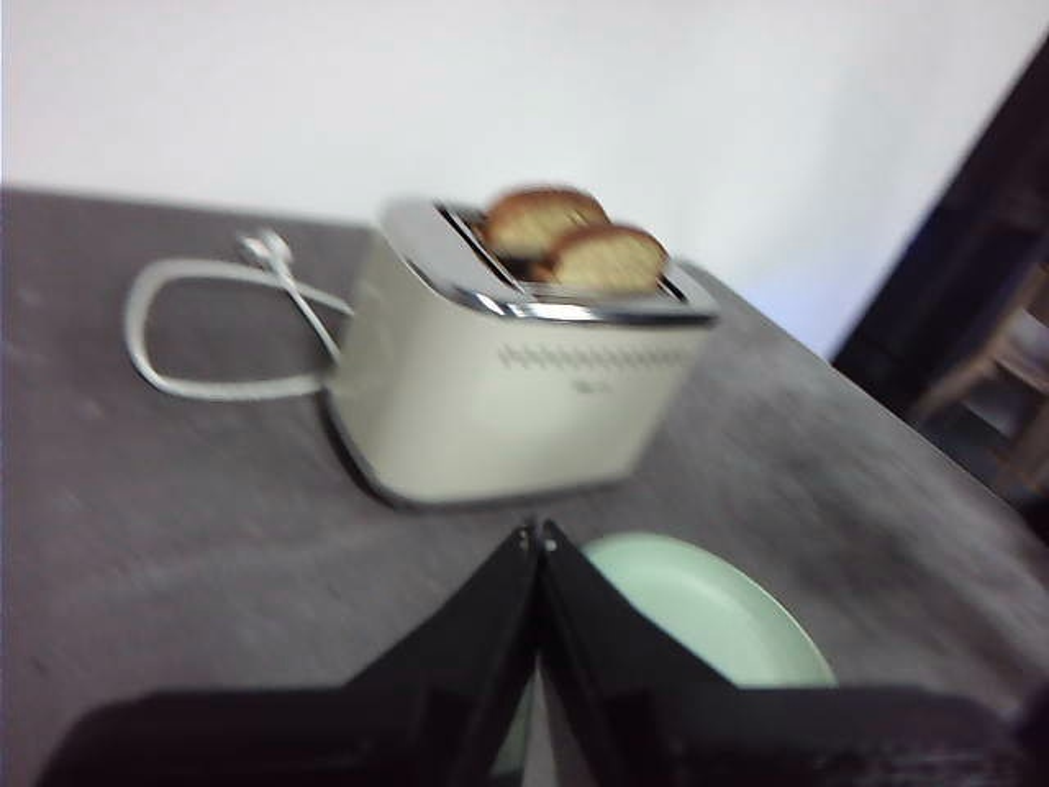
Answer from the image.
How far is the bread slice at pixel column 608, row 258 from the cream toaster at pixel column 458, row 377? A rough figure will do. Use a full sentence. The Euclidean distance from the bread slice at pixel column 608, row 258 to the cream toaster at pixel column 458, row 377 measures 0.13 m.
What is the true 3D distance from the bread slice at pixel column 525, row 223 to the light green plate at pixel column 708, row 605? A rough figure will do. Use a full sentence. The distance separating the bread slice at pixel column 525, row 223 and the light green plate at pixel column 708, row 605 is roughly 0.30 m.
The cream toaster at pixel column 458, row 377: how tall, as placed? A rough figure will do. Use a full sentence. In this pose, the height of the cream toaster at pixel column 458, row 377 is 0.18 m.
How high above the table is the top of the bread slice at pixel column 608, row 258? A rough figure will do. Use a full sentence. Measured up from the table, the highest point of the bread slice at pixel column 608, row 258 is at 0.22 m.
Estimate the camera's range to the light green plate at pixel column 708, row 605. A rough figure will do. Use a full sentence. The depth of the light green plate at pixel column 708, row 605 is 0.55 m.
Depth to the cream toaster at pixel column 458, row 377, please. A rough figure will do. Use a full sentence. Relative to the camera, the cream toaster at pixel column 458, row 377 sits at a depth of 0.45 m.
